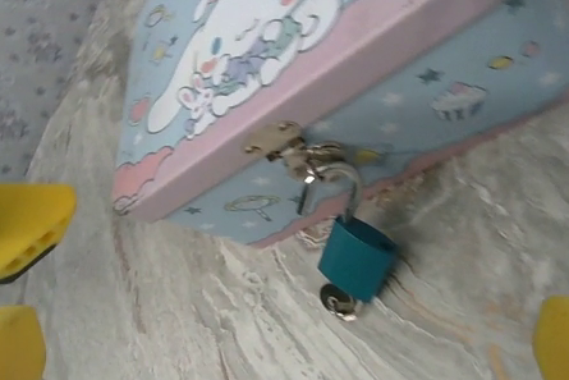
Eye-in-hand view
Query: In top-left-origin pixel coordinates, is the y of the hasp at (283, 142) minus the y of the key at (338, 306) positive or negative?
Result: Negative.
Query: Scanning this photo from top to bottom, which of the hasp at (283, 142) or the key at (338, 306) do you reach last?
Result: The key.
